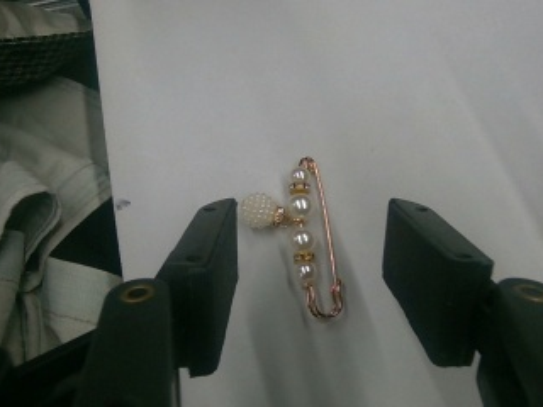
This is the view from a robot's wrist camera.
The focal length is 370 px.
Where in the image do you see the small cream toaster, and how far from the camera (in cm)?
not visible
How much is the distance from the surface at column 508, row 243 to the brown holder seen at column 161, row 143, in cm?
no brown holder in view
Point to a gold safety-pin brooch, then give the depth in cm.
column 313, row 243, 13.1cm
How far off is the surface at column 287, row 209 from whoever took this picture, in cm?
13.7cm
